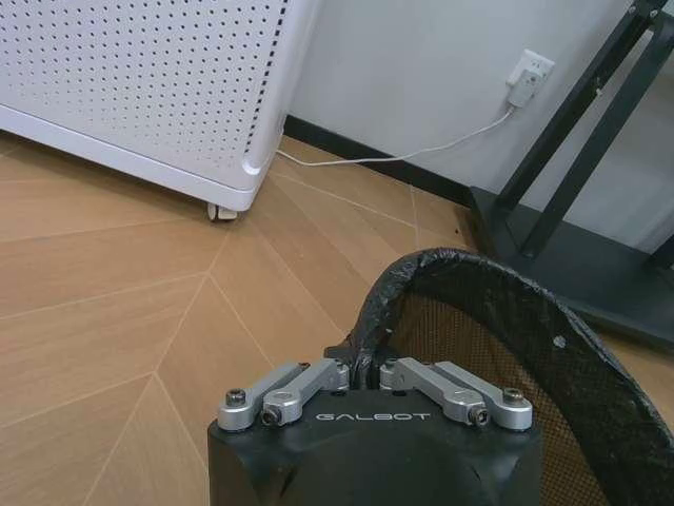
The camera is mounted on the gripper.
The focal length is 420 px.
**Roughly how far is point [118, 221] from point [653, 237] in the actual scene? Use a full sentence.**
Between point [118, 221] and point [653, 237], the distance is 147.1 cm.

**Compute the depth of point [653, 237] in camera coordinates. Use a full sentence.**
Looking through the camera, point [653, 237] is about 128.2 cm away.

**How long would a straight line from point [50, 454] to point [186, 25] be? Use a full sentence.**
Measured in 3D, the distance from point [50, 454] to point [186, 25] is 53.9 cm.

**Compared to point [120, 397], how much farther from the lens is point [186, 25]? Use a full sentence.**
Measured from the camera, point [186, 25] sits behind point [120, 397] by 8.4 cm.

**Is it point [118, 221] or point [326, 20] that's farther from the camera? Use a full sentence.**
Of the pair point [118, 221] and point [326, 20], the one farther out is point [326, 20].

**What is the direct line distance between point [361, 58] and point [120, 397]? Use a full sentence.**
The distance separating point [361, 58] and point [120, 397] is roughly 93.8 cm.

